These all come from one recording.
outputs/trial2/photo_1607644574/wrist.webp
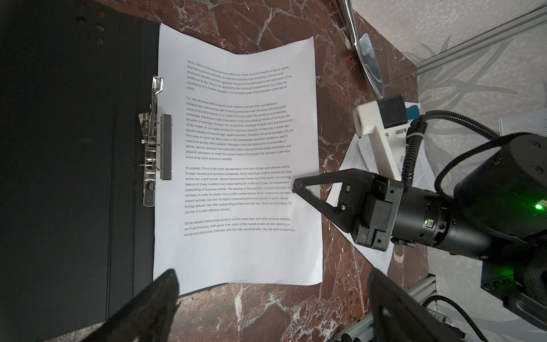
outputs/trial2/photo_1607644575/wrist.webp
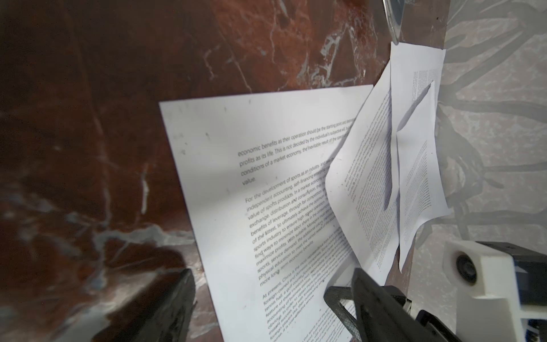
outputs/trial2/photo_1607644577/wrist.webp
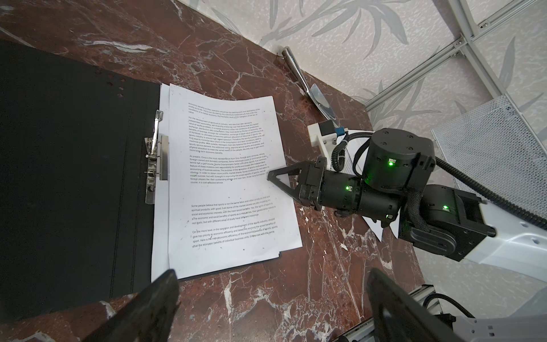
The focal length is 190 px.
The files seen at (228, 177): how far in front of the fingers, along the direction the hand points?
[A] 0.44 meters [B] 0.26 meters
[B]
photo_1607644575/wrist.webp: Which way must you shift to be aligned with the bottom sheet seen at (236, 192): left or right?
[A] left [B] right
[A]
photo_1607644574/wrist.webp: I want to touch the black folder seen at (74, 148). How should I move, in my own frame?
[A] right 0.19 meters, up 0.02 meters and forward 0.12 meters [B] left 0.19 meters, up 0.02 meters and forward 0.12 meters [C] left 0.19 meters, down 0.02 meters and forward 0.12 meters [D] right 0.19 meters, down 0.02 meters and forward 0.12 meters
[B]
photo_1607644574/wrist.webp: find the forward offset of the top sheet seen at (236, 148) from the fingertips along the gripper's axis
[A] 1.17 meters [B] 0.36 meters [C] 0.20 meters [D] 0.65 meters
[C]
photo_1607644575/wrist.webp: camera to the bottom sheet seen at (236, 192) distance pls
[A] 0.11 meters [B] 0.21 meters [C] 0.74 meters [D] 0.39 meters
[A]
